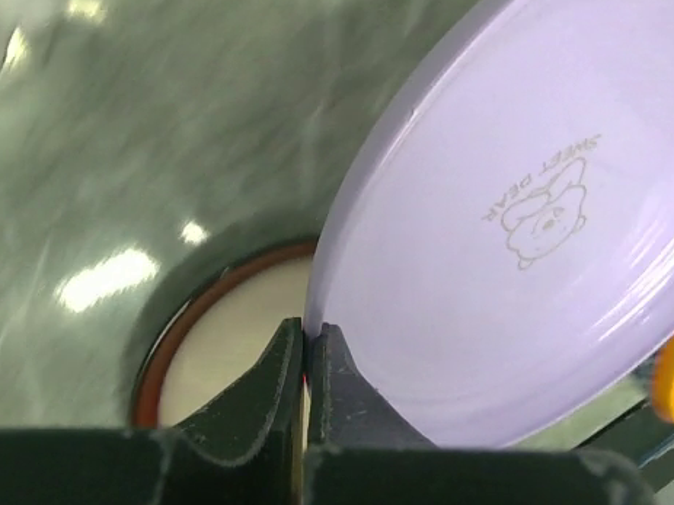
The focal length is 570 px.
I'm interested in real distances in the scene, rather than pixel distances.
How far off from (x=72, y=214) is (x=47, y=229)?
1.2 centimetres

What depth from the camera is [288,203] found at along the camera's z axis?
300mm

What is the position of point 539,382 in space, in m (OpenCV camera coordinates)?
(0.084, 0.054, 0.233)

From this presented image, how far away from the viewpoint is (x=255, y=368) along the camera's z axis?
0.108 m

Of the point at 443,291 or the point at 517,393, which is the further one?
the point at 517,393

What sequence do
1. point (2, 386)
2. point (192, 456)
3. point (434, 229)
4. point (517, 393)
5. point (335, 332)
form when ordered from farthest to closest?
point (2, 386)
point (517, 393)
point (434, 229)
point (335, 332)
point (192, 456)

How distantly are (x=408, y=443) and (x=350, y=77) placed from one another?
0.242 metres

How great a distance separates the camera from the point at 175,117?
0.264 metres

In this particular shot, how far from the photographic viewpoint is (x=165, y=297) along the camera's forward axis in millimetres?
288

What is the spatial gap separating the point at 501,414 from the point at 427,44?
0.192 meters

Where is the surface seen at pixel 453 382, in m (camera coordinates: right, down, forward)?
(0.043, 0.048, 0.211)

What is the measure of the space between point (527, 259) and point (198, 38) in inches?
6.80

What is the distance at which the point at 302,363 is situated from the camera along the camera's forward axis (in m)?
0.115

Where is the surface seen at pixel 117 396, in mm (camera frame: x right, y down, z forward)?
(-114, 75, 294)

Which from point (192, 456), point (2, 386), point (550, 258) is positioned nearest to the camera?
point (192, 456)

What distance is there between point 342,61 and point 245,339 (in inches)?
6.09

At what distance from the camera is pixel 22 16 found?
214mm

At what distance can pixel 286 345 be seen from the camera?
0.401 feet

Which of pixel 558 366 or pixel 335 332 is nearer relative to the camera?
pixel 335 332

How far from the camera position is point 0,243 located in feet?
0.821

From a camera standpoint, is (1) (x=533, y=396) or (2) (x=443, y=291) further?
(1) (x=533, y=396)

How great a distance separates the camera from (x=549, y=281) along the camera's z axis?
213 millimetres

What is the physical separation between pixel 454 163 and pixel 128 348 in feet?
0.679
